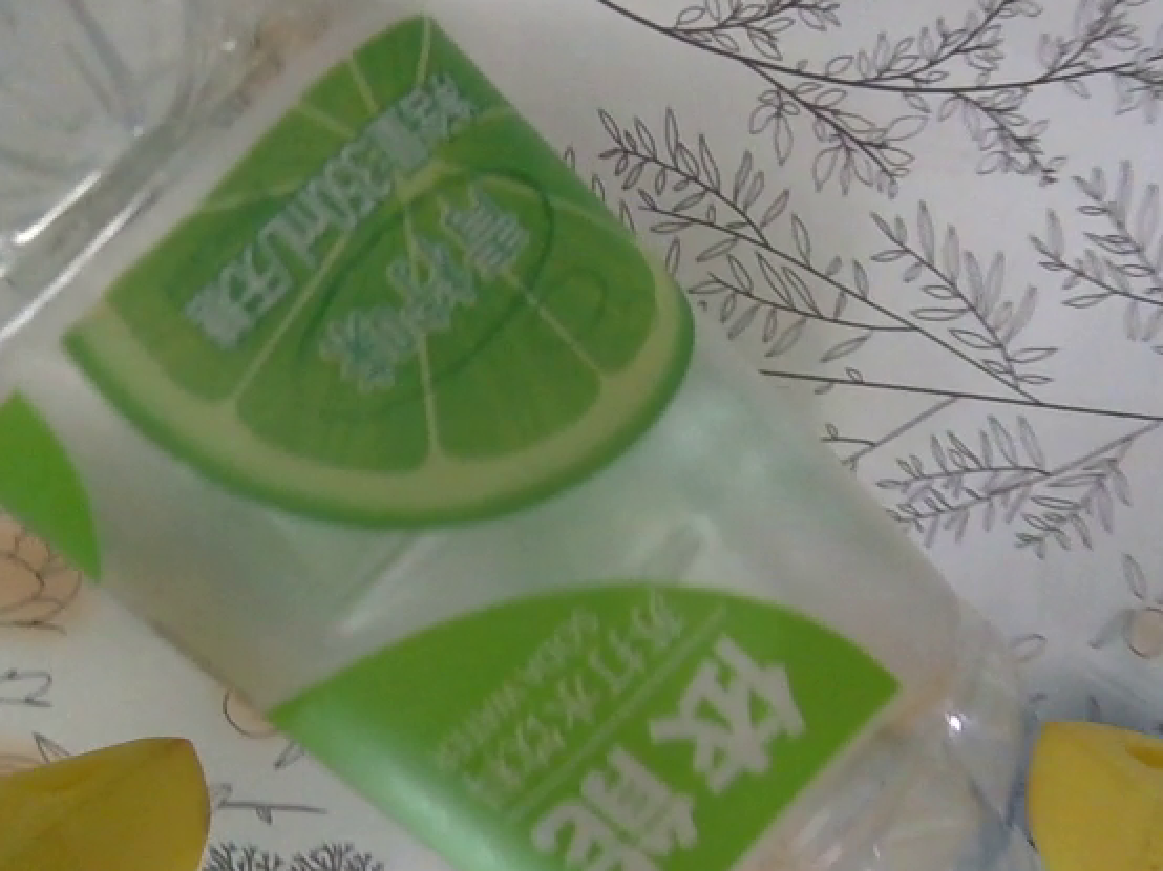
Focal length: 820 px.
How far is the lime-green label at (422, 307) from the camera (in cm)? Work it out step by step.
Real size ≈ 3.7 cm
Edges: (230, 484), (570, 172)
Size in the image = √((570 - 230)² + (484 - 172)²) = 461 px
Distance = focal length · real size / size in the image = 820 · 3.7 / 461 = 6.6 cm
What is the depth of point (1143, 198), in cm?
13.4
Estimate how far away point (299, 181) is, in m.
0.059
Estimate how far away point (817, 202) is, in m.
0.124
